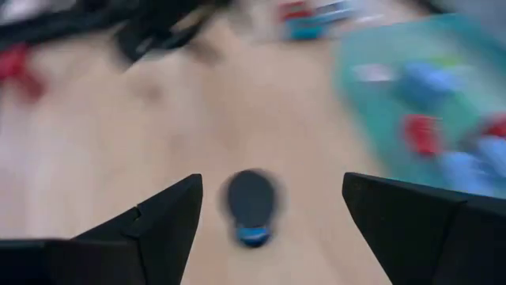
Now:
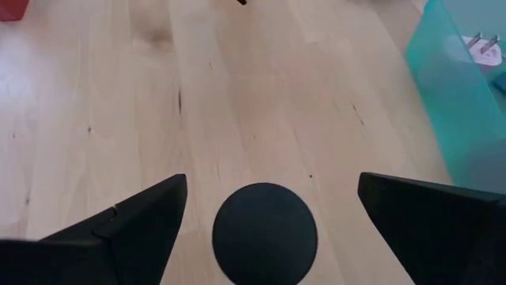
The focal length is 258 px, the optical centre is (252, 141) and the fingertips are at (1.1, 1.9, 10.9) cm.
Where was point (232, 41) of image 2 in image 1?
[206, 93]
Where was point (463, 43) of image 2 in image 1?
[365, 72]
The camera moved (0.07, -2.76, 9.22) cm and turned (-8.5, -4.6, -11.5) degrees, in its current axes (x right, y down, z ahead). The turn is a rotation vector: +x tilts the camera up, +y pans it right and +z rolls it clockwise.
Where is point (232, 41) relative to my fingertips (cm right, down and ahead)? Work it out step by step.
In image 1: (206, 93)
Lens distortion: small
Without the rotation = (206, 93) rotated by (8.5, 4.6, 11.5) degrees = (240, 46)
Disparity in x = 240 - 232 = 8 px, too small to triangulate
Estimated depth ~ 28.5 cm
Right of the camera = (x - centre x) * depth / focal length = (232 - 252) * 28.5 / 258 = -2.2 cm
Down from the camera = (y - centre y) * depth / focal length = (41 - 141) * 28.5 / 258 = -11.0 cm
From the fingertips = (right, down, depth) - fingertips = (-2.2, -11.0, 28.5) - (1.1, 1.9, 10.9) = (-3.3, -12.9, 17.6) cm
Between the fingers? no
